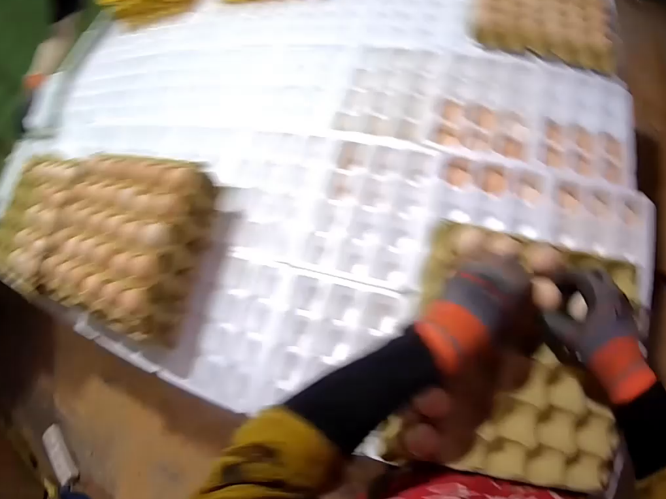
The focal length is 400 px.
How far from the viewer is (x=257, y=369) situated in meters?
0.60

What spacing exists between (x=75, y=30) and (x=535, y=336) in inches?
69.63

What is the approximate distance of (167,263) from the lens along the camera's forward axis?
0.56 m

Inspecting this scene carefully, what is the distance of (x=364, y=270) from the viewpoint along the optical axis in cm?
60.7

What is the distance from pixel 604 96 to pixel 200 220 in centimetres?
76.6

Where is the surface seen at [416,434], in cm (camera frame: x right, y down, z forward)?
(9.3, 21.7, 42.9)

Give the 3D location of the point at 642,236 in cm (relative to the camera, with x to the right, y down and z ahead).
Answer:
(49.5, -2.4, 51.0)

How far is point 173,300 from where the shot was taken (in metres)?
0.60

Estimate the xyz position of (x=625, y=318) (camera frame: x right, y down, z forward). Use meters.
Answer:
(0.290, 0.069, 0.321)

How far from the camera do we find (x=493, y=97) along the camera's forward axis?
66.1cm

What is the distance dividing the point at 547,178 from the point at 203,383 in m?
0.65

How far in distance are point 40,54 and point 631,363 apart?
68.57 inches

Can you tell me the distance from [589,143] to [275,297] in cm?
59.3

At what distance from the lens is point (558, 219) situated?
1.867 ft

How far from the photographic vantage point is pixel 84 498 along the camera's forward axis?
1.56 meters

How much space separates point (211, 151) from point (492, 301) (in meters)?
0.60

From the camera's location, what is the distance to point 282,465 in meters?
0.28

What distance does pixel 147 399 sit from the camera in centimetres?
162.7
